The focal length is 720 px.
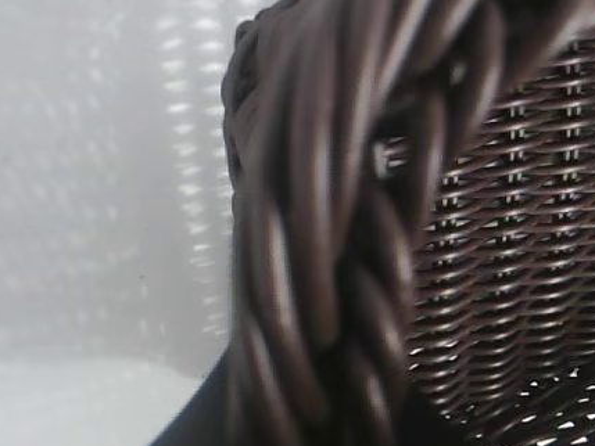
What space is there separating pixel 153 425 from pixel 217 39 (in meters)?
0.12

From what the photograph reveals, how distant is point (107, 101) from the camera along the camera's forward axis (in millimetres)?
202

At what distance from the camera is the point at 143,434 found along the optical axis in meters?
0.24

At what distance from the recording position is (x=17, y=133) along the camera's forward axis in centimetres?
19.6

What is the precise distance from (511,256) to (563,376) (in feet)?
0.17

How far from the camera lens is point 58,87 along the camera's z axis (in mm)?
196

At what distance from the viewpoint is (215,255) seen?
22.9 centimetres

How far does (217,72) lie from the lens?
0.699 feet

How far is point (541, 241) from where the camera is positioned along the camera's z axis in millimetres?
220

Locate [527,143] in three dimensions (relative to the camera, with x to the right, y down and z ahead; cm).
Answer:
(6.7, -2.3, 20.7)

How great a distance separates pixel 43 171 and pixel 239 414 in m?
0.14

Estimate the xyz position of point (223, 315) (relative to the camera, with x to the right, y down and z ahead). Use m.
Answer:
(-0.024, 0.030, 0.236)

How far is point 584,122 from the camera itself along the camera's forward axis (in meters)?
0.21

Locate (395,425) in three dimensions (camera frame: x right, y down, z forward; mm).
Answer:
(12, 24, 85)

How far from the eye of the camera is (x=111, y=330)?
0.727ft

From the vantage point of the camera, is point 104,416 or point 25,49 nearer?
point 25,49

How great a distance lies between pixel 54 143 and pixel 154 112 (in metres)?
0.03

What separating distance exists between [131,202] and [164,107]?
0.03 metres

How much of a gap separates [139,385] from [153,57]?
103mm

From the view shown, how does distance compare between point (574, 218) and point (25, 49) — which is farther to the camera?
point (574, 218)
